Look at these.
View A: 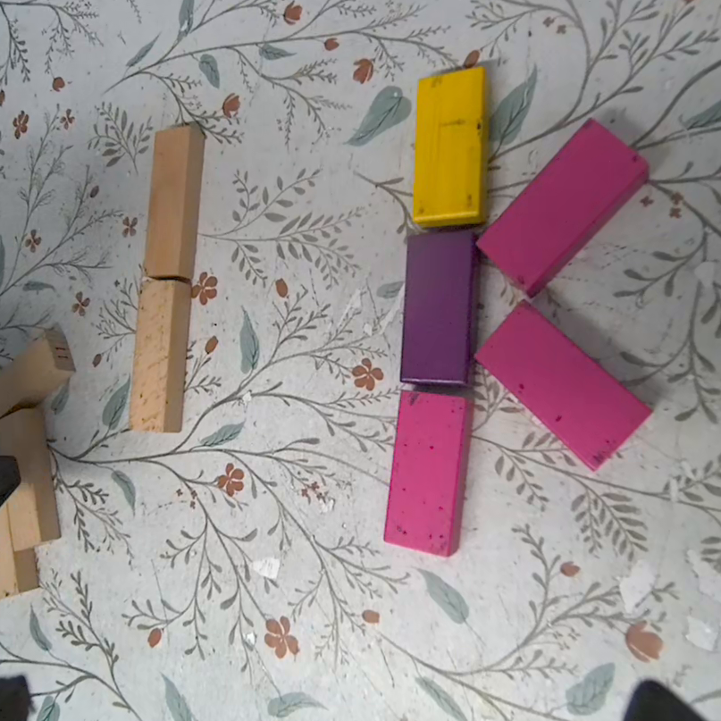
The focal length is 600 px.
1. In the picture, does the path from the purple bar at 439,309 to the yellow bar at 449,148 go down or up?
up
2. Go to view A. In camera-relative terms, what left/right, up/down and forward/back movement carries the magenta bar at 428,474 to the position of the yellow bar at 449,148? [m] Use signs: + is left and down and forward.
(-0.010, -0.127, 0.008)
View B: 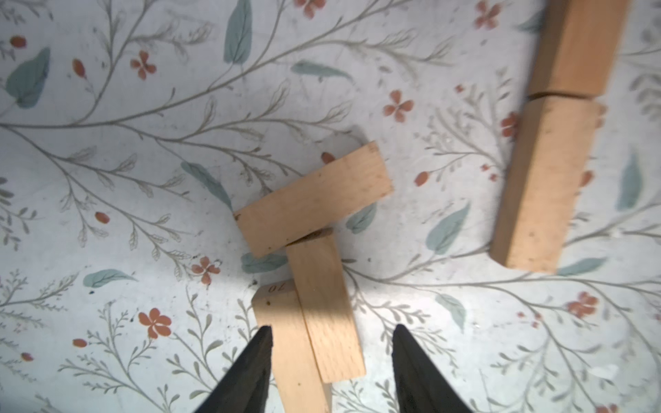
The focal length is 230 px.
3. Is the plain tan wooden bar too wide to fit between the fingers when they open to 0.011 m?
yes
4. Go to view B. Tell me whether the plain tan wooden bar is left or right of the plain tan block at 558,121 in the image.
left
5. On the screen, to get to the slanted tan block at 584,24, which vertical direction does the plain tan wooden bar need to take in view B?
up
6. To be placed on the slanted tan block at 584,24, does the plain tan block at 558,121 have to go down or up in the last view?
up
